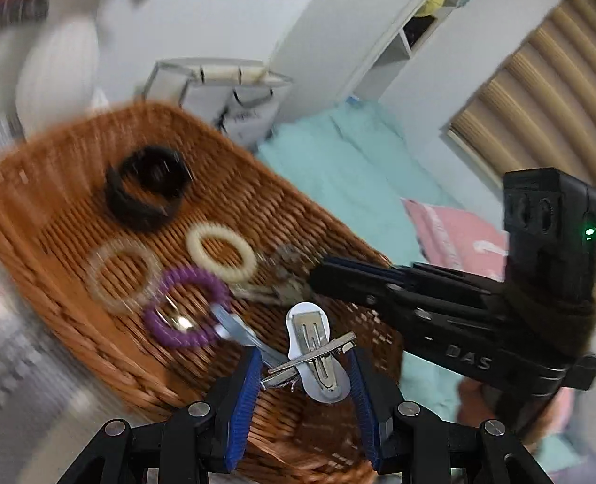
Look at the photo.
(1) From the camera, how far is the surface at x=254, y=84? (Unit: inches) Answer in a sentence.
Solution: The estimated depth of the surface at x=254, y=84 from the camera is 18.5 inches.
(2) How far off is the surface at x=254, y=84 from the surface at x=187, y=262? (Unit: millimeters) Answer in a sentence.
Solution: The Euclidean distance from the surface at x=187, y=262 to the surface at x=254, y=84 measures 415 millimeters.
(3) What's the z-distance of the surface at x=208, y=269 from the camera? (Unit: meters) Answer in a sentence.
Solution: From the viewpoint of this photo, the surface at x=208, y=269 is 0.184 meters away.
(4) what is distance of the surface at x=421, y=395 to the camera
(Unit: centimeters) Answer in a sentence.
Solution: In camera coordinates, the surface at x=421, y=395 has a depth of 34.9 centimeters.
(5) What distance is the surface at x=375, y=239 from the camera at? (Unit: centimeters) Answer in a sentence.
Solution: The range from the camera to the surface at x=375, y=239 is 41.7 centimeters.
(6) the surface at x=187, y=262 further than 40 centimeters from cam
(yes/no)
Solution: no
